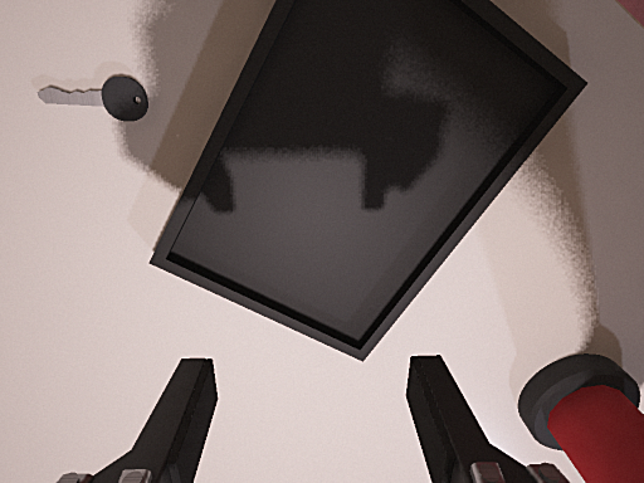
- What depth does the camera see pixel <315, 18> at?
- Approx. 19.4 cm.
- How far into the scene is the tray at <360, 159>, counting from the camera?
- Approx. 22.5 cm.
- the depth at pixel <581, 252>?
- Approx. 26.2 cm.
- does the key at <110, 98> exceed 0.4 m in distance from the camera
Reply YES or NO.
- NO.
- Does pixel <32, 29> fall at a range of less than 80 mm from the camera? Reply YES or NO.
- NO.
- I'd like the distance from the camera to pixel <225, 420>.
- Approx. 30.9 cm.
